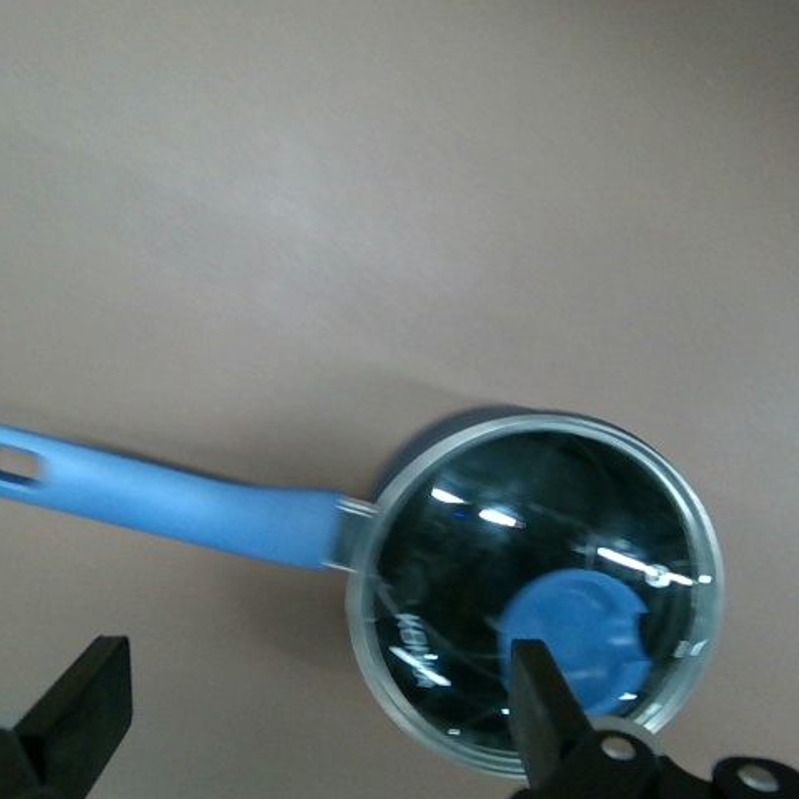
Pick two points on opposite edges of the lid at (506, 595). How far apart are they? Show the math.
Actual size ≈ 18.1 cm
Opposite edges: (355, 644), (710, 530)
Size in pixels = √((710 − 355)² + (644 − 530)²) = 373 px
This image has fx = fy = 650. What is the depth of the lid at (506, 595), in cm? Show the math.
Distance = focal length × actual size / size in pixels = 650 × 18.1 / 373 = 31.5 cm
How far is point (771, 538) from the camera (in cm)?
39.2
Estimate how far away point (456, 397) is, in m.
0.38
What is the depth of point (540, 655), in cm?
13.9
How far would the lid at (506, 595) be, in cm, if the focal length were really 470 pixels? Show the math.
Distance = focal length × actual size / size in pixels = 470 × 18.1 / 373 = 22.8 cm
